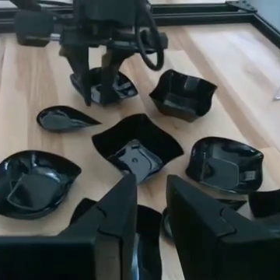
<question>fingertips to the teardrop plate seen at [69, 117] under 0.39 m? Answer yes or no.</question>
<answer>yes</answer>
